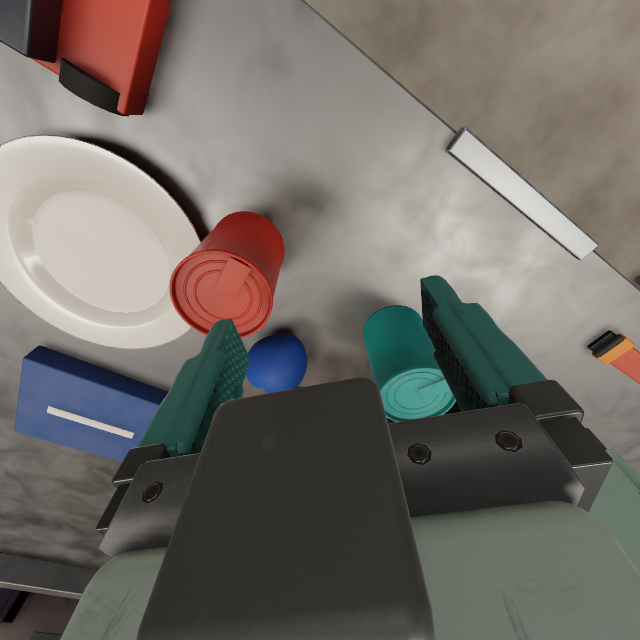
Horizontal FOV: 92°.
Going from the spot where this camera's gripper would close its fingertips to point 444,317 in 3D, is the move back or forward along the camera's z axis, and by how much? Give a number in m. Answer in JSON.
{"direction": "back", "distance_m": 0.042}

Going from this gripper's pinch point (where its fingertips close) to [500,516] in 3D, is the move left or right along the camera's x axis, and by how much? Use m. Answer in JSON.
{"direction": "right", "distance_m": 0.026}

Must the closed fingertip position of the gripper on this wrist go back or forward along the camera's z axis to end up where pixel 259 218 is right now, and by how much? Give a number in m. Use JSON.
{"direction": "forward", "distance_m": 0.081}

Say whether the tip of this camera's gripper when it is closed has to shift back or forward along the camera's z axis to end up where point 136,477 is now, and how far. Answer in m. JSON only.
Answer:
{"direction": "back", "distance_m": 0.083}

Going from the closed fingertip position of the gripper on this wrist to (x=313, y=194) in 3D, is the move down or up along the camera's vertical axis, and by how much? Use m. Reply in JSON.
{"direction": "up", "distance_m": 0.099}

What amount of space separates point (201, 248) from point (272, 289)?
0.156ft

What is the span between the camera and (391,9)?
31.11 inches

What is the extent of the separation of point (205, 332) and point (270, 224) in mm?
103

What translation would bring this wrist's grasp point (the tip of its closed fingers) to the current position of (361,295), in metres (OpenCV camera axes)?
(0.035, -0.024, 0.129)

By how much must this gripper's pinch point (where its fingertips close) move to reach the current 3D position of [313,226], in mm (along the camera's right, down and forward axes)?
(-10, -78, 93)

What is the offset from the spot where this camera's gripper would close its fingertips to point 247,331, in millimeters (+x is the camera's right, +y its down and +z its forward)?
(-52, 7, 44)

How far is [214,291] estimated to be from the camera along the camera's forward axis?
187 mm

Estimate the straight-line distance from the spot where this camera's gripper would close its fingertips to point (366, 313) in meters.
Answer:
0.146

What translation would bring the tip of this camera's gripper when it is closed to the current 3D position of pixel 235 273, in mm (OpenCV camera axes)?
(-54, -28, 20)

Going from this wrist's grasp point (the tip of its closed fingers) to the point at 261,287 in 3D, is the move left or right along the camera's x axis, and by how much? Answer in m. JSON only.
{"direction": "left", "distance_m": 0.040}

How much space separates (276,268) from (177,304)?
0.068m

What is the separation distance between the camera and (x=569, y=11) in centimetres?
79.7

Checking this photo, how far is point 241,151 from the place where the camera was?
0.221 metres

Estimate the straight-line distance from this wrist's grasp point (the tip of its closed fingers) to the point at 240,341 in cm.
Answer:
4.8

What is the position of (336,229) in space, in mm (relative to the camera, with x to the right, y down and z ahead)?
(14, -75, 253)
